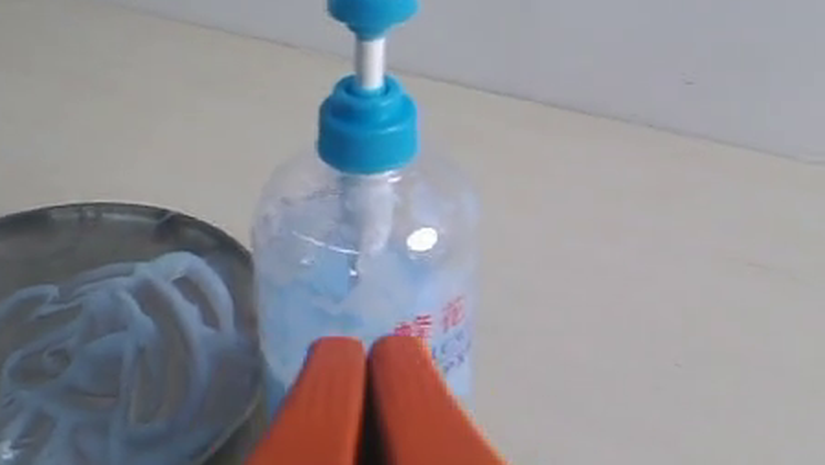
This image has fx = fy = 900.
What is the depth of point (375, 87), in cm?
31.2
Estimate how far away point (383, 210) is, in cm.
31.9
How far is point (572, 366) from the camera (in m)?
0.507
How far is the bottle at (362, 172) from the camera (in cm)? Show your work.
Actual size: about 7.0 cm
Edges: (276, 172), (460, 172)
Size in the image = 460 - 276 = 184 px
Depth = focal length * actual size / size in the image = 900 * 7.0 / 184 = 34.2 cm
